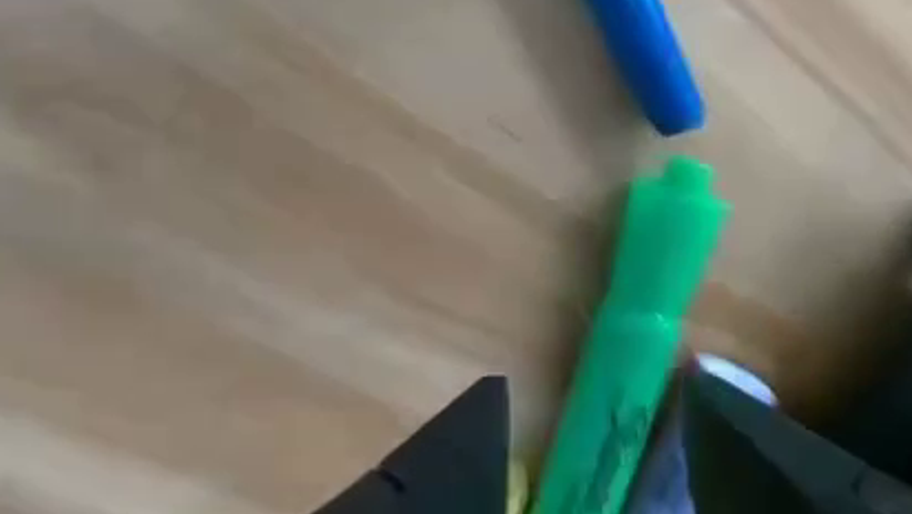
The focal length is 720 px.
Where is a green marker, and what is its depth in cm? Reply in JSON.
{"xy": [678, 211], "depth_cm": 13.7}
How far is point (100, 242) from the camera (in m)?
0.122
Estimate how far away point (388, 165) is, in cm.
13.3
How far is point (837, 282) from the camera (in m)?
0.176
